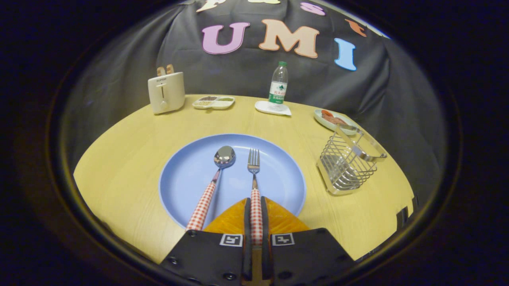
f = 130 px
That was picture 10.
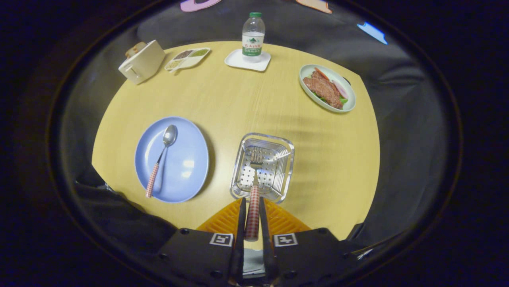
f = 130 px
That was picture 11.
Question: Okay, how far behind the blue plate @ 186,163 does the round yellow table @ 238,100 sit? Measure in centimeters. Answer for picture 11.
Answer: 4.6

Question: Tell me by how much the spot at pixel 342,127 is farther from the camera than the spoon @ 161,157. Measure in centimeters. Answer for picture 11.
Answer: 5.1

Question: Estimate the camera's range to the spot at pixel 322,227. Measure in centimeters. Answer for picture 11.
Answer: 23.9

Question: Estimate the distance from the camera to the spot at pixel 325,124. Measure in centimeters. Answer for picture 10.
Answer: 40.9

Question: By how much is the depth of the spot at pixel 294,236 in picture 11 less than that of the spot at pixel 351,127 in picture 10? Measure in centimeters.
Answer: 13.5

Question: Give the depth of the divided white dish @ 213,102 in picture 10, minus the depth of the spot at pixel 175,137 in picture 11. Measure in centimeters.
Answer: 20.7

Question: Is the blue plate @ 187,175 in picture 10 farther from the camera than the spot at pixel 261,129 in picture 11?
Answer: No

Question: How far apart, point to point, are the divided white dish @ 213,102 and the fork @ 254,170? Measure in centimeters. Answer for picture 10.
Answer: 39.8

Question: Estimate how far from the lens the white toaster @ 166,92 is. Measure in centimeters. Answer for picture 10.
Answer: 33.1

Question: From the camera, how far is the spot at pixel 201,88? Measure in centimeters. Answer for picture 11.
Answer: 30.5

